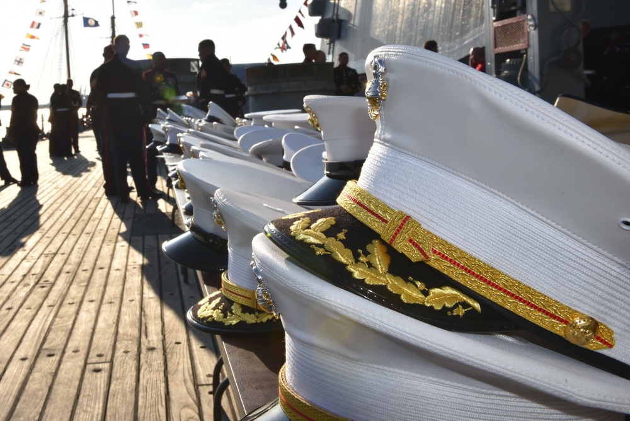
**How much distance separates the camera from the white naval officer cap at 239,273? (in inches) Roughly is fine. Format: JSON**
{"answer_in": 45}

